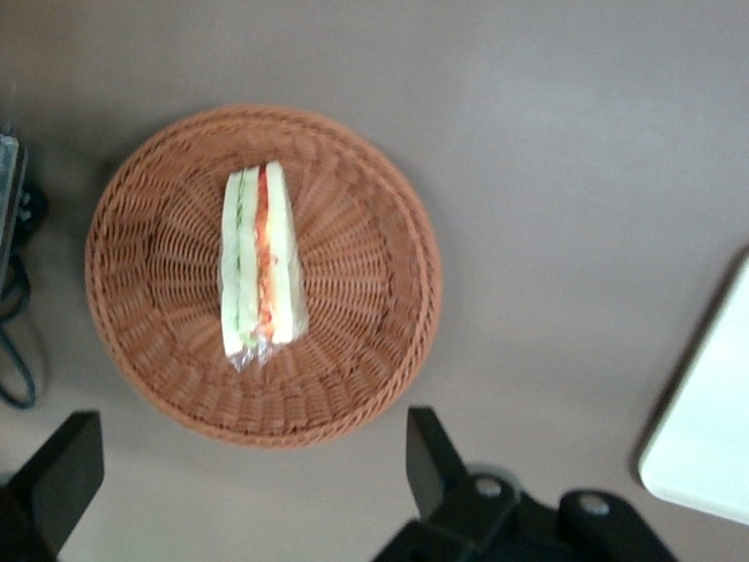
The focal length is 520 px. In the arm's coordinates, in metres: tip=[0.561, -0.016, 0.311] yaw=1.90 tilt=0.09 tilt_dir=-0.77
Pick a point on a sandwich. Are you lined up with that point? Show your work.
Sandwich: pixel (262, 258)
Spot straight below the gripper: (333, 235)
Error right in the picture: about -0.047 m
Error up in the picture: about -0.002 m
Picture right, in the arm's axes = (cos(yaw), sin(yaw)) = (cos(1.90), sin(1.90)) = (-0.323, 0.946)
Picture up, in the arm's axes = (-sin(yaw), cos(yaw)) = (-0.946, -0.323)
Move = error right * picture right + error up * picture up = -0.047 * (-0.323, 0.946) + (-0.002) * (-0.946, -0.323) = (0.017, -0.044) m
New position = tip + move = (0.561, -0.016) + (0.017, -0.044) = (0.578, -0.060) m
Length of the move = sqrt(0.017^2 + (-0.044)^2) = 0.047 m
Lined up (within 0.02 m)? 0.047 >= 0.02, so no
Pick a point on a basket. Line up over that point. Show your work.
Basket: pixel (156, 320)
Spot straight below the gripper: (333, 235)
Error right in the picture: about -0.164 m
Error up in the picture: about -0.080 m
Picture right, in the arm's axes = (cos(yaw), sin(yaw)) = (cos(1.90), sin(1.90)) = (-0.323, 0.946)
Picture up, in the arm's axes = (-sin(yaw), cos(yaw)) = (-0.946, -0.323)
Move = error right * picture right + error up * picture up = -0.164 * (-0.323, 0.946) + (-0.080) * (-0.946, -0.323) = (0.129, -0.129) m
New position = tip + move = (0.561, -0.016) + (0.129, -0.129) = (0.690, -0.145) m
Length of the move = sqrt(0.129^2 + (-0.129)^2) = 0.182 m
Lined up to begin with (within 0.02 m)? 0.182 >= 0.02, so no
